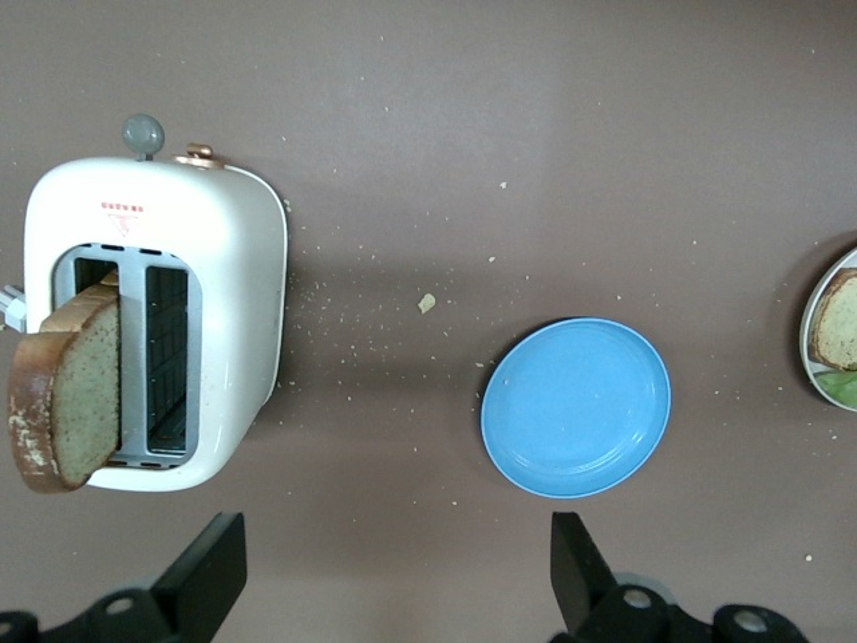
[request] What depth direction, closer to the camera or farther from it, takes the toaster to the blue plate seen at 576,405?
[reply] farther
[request] I'm trying to figure out the layout here. Is the toaster on the left or the right of the blue plate seen at 576,405 in the photo?
[reply] left
[request] The slice: move left or right to align with the gripper?
[reply] right
[request] In the camera image, is the toaster up or down from the slice?
[reply] up
